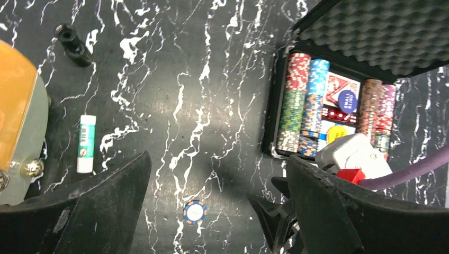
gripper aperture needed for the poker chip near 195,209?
0.04 meters
